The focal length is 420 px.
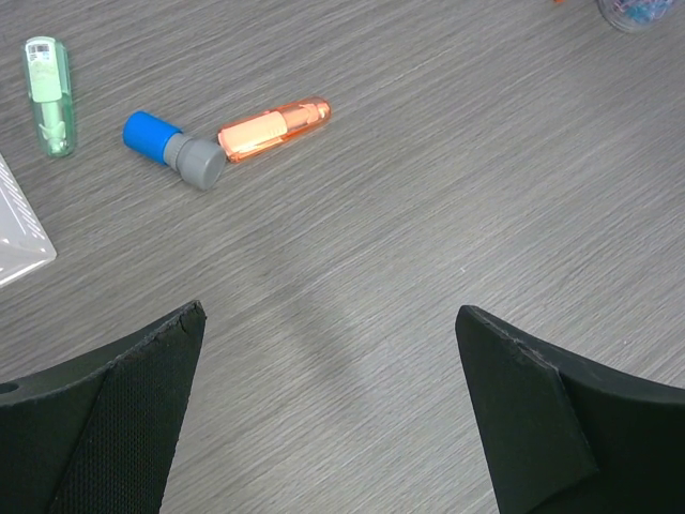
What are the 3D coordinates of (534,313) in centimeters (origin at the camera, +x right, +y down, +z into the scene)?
(14.8, 4.2, 32.3)

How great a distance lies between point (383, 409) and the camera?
29.9 centimetres

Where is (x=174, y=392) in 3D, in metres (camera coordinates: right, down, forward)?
(-0.049, 0.039, 0.121)

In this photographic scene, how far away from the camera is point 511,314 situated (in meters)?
0.320

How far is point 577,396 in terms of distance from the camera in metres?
0.077

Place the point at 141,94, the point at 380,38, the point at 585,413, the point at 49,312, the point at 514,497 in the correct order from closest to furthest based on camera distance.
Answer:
1. the point at 585,413
2. the point at 514,497
3. the point at 49,312
4. the point at 141,94
5. the point at 380,38

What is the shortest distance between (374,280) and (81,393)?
9.64 inches

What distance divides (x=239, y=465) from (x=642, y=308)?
0.331m

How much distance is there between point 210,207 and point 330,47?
0.158m

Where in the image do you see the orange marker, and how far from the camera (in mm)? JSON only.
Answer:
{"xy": [274, 127], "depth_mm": 302}

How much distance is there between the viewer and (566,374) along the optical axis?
3.29 inches

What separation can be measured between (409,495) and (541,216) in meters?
0.233

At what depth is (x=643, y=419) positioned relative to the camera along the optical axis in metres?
0.061

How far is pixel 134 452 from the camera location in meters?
0.096

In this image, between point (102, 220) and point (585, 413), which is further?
point (102, 220)

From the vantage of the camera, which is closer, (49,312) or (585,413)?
(585,413)

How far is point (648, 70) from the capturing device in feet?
1.201

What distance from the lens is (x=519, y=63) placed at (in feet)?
1.151
